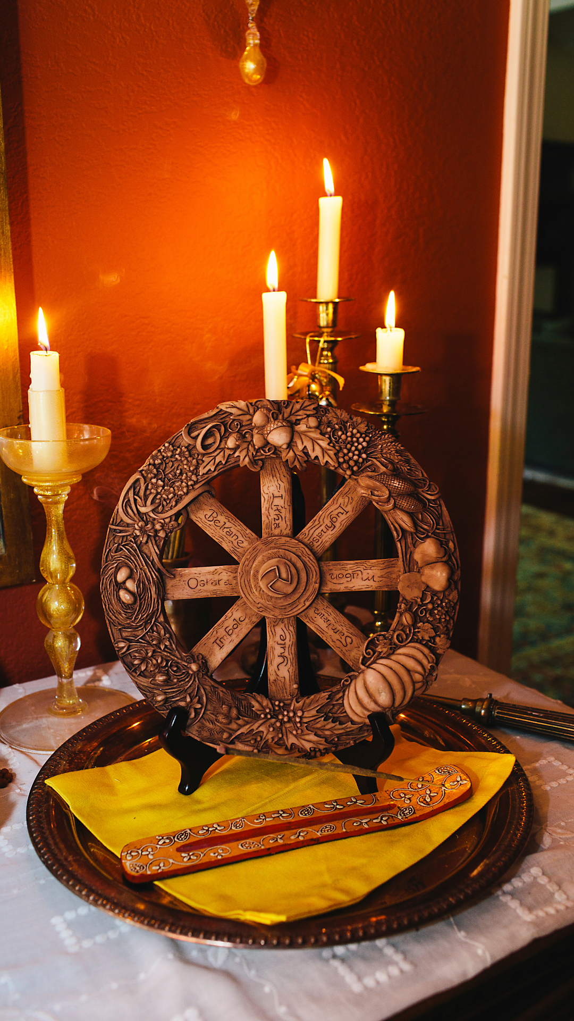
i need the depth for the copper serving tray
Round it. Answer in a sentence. The distance from the camera to the copper serving tray is 70 cm.
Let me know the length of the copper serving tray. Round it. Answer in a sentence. The real-world length of the copper serving tray comes to approximately 34 cm.
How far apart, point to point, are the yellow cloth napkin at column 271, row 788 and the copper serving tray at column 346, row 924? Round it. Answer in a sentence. distance from the yellow cloth napkin at column 271, row 788 to the copper serving tray at column 346, row 924 is roughly 16 cm
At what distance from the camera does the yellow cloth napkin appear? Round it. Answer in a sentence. The camera's distance to the yellow cloth napkin comes out to 84 cm.
